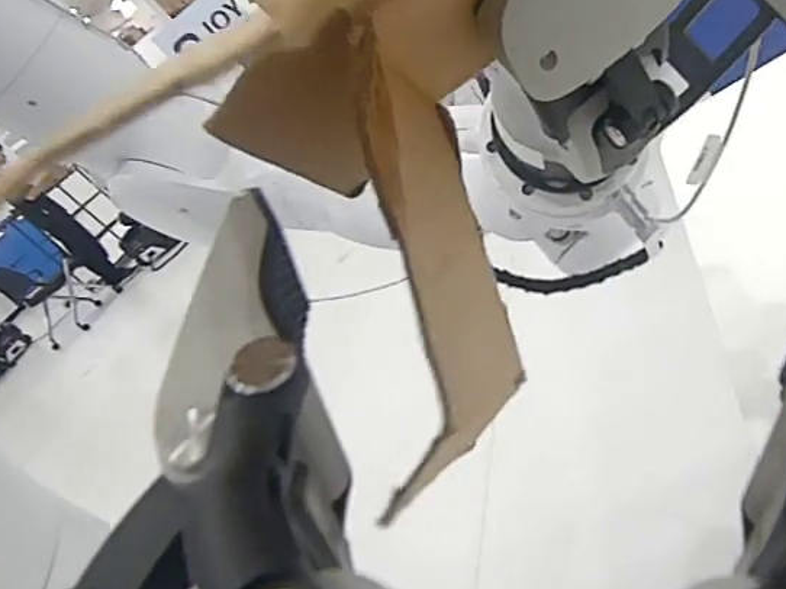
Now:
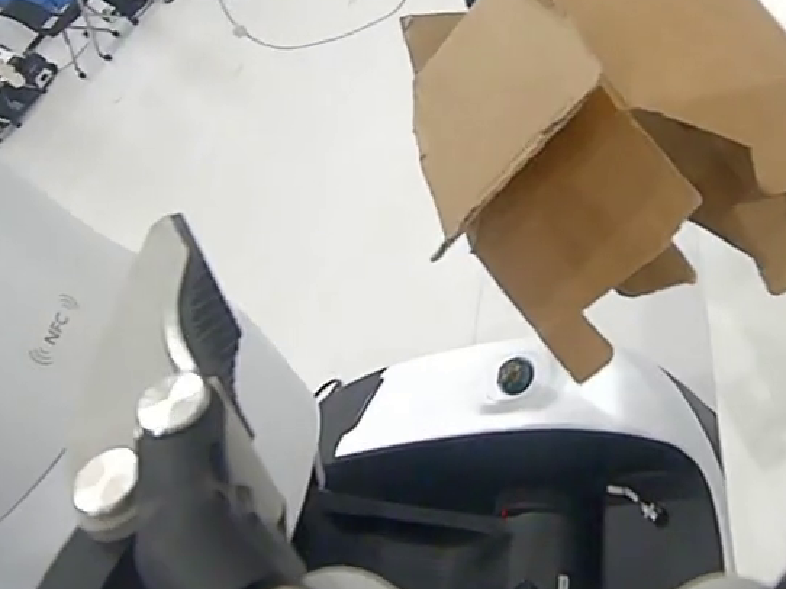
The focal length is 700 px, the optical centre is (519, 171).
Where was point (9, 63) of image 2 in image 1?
out of view
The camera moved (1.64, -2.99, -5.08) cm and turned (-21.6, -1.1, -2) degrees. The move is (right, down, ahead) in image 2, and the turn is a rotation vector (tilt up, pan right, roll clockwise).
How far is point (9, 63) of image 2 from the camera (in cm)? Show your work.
Same point in image 1: out of view, so can't triangulate
Depth ≈ 463.2 cm
